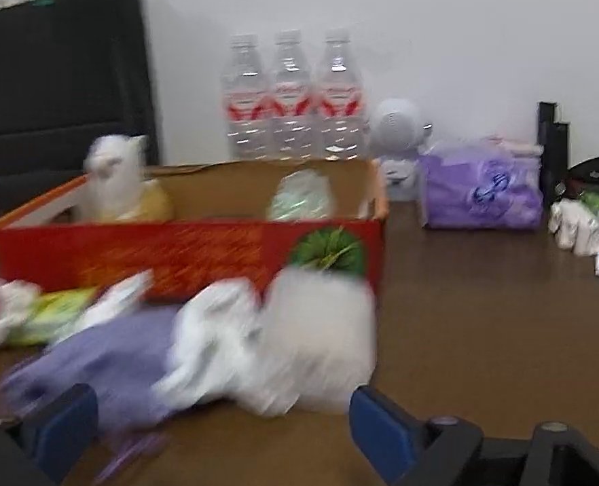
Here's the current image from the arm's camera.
Which object lies further away from the lens, the bench at x=529, y=362 or the red box at x=190, y=256? -> red box
Please tell me the depth of the white cloth at x=217, y=348 as seen from the camera. Measure in meters. Just the number. -> 0.264
Please verify whether the lens is less than 0.6 metres from the white bottle at x=322, y=334. (yes/no) -> yes
So how far away from us is the surface at x=289, y=226 in this picture? Measure in meters. Just the number. -> 0.344
Need to know how much deeper the white alpaca toy at x=115, y=185 is than the pouch at x=122, y=362. Measure in meters. Just the number. -> 0.214
Which of these is closer to the viewer: the surface at x=479, y=125 or the surface at x=279, y=266? -> surface at x=279, y=266
I want to know how far the surface at x=555, y=363 is from the camera. Measure in meters. Just the number. -> 0.291
Please tell me the depth of the surface at x=106, y=34 as seen from the camera. Measure in meters. Just the number. -> 0.572
